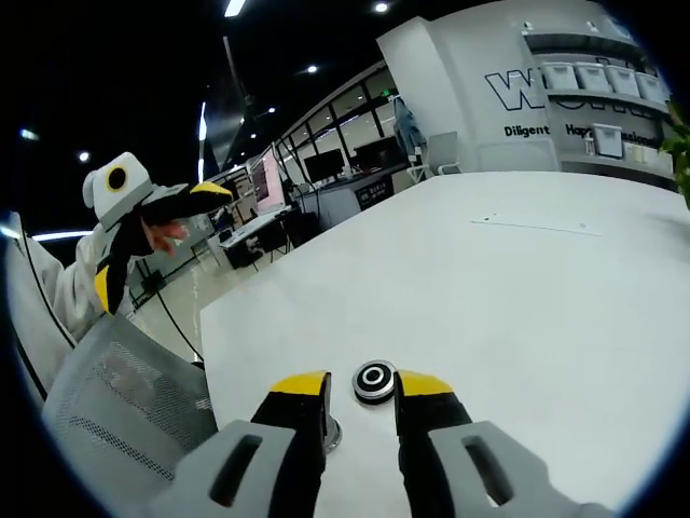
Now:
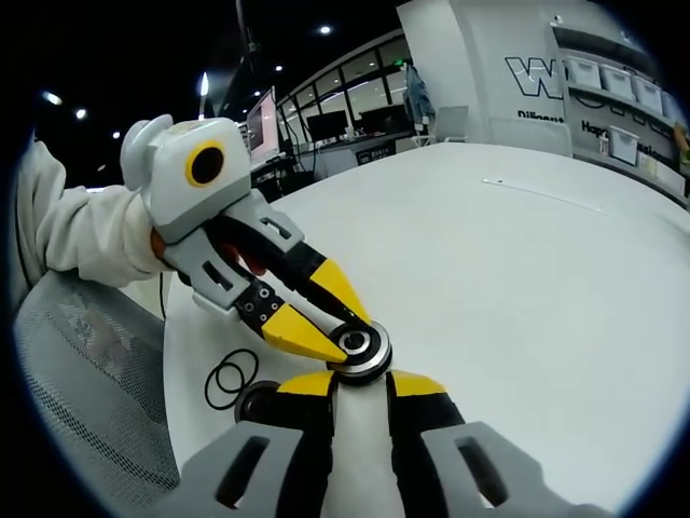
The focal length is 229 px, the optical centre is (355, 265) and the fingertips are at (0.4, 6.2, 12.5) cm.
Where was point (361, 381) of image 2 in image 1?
[376, 402]
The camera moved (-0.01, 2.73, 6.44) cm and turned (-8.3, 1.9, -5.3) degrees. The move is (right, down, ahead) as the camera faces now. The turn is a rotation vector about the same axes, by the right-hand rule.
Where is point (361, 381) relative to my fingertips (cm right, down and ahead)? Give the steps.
Match in image 1: (376, 402)
Lens distortion: too large to triangulate
Estimated depth ≈ 12.3 cm
Right of the camera ≈ 0.3 cm
Down from the camera ≈ 6.9 cm
From the fingertips = (right, down, depth) − fingertips = (0.3, 6.9, 12.3) − (0.4, 6.2, 12.5) = (-0.1, 0.7, -0.2) cm
Would the fingertips close on that exact spot? yes
